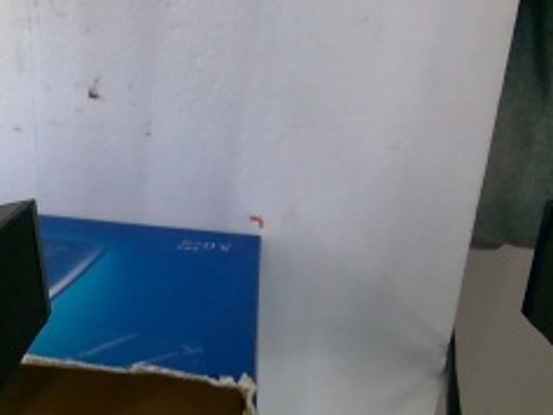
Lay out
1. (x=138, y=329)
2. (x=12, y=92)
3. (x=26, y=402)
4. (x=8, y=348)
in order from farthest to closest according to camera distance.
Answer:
(x=12, y=92) → (x=26, y=402) → (x=138, y=329) → (x=8, y=348)

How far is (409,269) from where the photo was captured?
36.2cm

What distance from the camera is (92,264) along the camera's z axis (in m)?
0.276

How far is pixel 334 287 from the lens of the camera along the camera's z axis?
0.365 meters

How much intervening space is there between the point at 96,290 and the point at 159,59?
0.500 ft

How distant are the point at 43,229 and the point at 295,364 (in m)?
0.205

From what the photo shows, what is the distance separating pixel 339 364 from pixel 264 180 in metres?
0.153

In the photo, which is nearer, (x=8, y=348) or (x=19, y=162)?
(x=8, y=348)

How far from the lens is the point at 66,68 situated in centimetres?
31.6

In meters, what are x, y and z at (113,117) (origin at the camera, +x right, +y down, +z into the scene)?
(-0.108, -0.059, 0.326)

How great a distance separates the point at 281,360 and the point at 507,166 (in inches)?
9.34

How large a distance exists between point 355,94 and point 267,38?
0.066 meters

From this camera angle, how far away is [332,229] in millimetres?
352

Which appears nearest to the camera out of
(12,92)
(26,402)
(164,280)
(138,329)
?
(138,329)

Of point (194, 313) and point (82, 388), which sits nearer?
point (194, 313)

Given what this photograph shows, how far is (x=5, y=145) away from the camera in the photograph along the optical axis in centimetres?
33.0

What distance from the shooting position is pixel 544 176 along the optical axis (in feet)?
1.367

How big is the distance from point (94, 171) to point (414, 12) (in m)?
0.228

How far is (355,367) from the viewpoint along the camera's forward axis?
0.385m

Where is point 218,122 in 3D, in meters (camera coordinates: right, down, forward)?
(-0.039, -0.055, 0.329)

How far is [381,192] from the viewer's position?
0.345 m

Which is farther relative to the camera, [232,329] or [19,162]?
[19,162]

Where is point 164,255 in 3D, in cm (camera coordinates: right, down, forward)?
(-6.8, 2.9, 30.2)
